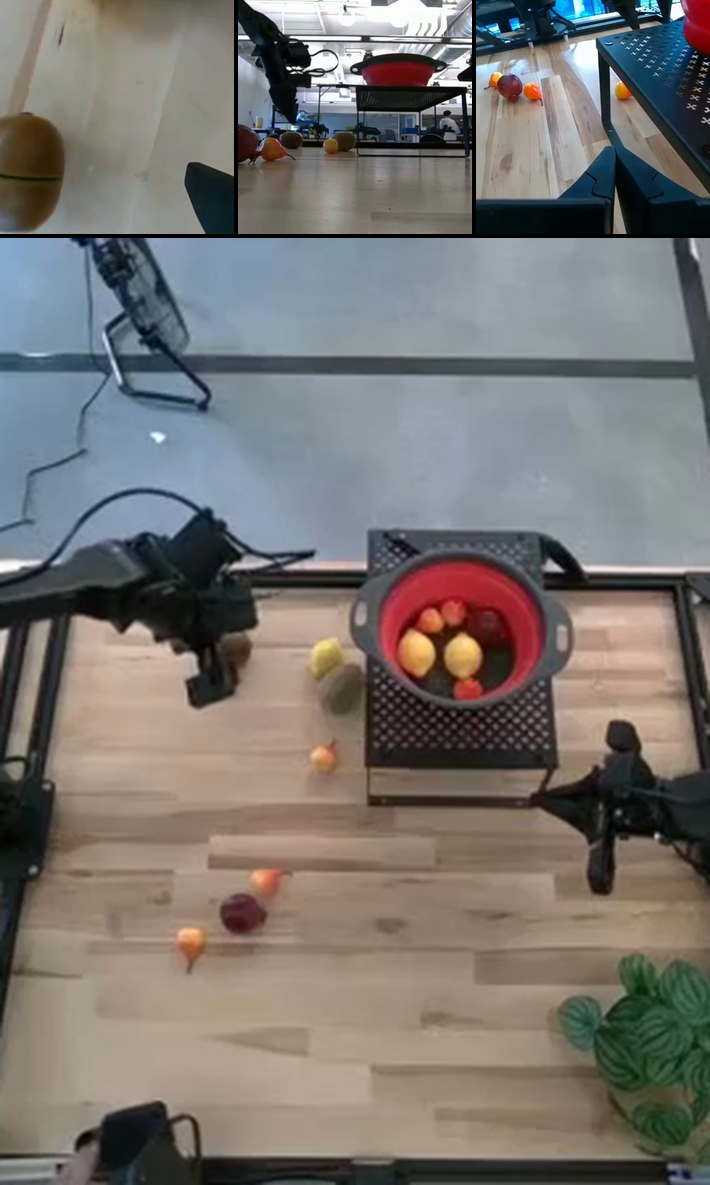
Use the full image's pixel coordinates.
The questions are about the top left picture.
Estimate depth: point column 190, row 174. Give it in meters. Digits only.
0.110
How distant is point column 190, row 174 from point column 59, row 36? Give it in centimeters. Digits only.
11.9
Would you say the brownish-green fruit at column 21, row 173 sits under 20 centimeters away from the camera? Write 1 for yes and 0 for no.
1
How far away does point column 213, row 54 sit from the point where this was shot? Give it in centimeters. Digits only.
18.6
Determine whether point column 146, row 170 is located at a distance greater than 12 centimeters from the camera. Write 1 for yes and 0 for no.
1
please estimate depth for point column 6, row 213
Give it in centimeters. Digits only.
12.3
